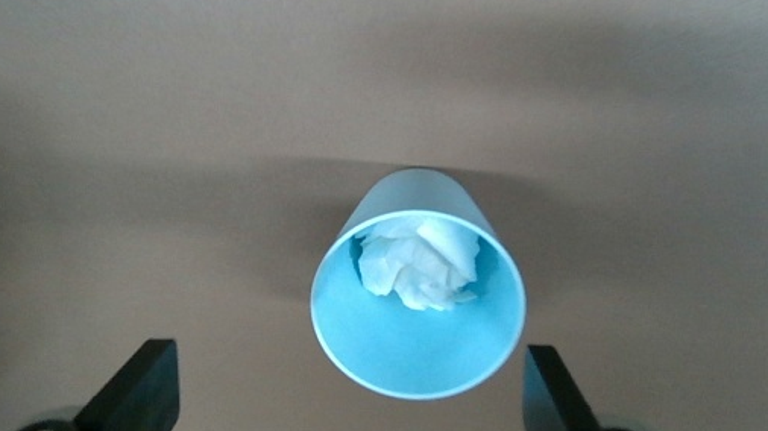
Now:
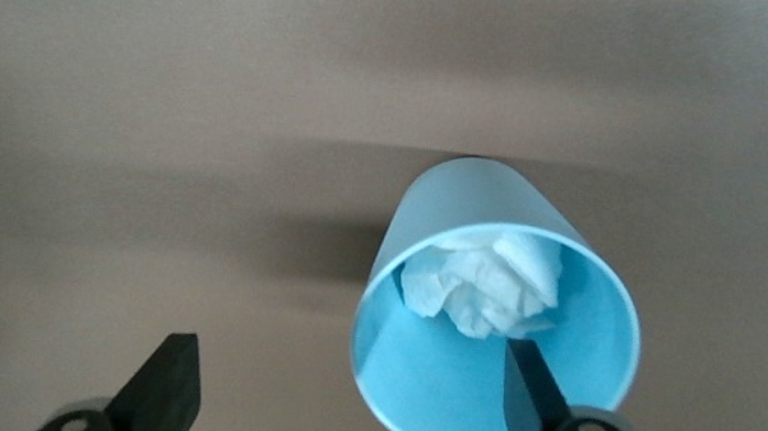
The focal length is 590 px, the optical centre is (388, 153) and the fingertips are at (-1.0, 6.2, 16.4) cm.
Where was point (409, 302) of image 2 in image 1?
[365, 283]
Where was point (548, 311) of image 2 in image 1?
[470, 285]
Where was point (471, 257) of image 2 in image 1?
[408, 243]
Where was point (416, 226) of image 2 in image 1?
[359, 217]
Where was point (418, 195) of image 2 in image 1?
[369, 197]
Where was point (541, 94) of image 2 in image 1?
[471, 115]
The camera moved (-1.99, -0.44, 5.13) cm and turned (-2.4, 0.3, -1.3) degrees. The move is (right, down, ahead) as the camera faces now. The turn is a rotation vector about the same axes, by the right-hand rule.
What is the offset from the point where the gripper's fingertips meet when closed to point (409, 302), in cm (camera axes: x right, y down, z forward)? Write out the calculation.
In image 1: (365, 283)
Lens distortion: small
Without the rotation = (365, 283) rotated by (2.4, -0.3, 1.3) degrees = (359, 257)
Shift in x = 359 - 409 = -50 px
Pixels from centre = 359 - 388 = -29 px
Depth = (focal length * move right - pixels from centre * move ahead) / shift = (590 * (-1.99) - (-29) * 5.13) / (-50) = (-1174.1 - (-148.77)) / (-50) = -1025.33 / (-50) = 20.5 cm
Right of the camera = (x - centre x) * depth / focal length = (409 - 388) * 20.5 / 590 = 0.7 cm
Down from the camera = (y - centre y) * depth / focal length = (302 - 153) * 20.5 / 590 = 5.2 cm
Offset = (right, down, depth) - fingertips = (0.7, 5.2, 20.5) - (-1.0, 6.2, 16.4) = (1.7, -1.0, 4.1) cm
Would closing now pinch that exact spot? no
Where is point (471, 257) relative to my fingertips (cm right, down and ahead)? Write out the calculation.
In image 1: (408, 243)
Lens distortion: small
Without the rotation = (408, 243) rotated by (2.4, -0.3, 1.3) degrees = (403, 218)
Shift in x = 403 - 471 = -68 px
Pixels from centre = 403 - 388 = 15 px
Depth = (focal length * move right - pixels from centre * move ahead) / shift = (590 * (-1.99) - 15 * 5.13) / (-68) = (-1174.1 - 76.95) / (-68) = -1251.05 / (-68) = 18.4 cm
Right of the camera = (x - centre x) * depth / focal length = (471 - 388) * 18.4 / 590 = 2.6 cm
Down from the camera = (y - centre y) * depth / focal length = (257 - 153) * 18.4 / 590 = 3.2 cm
Offset = (right, down, depth) - fingertips = (2.6, 3.2, 18.4) - (-1.0, 6.2, 16.4) = (3.6, -3.0, 2.0) cm
Would closing now pinch that exact spot? no
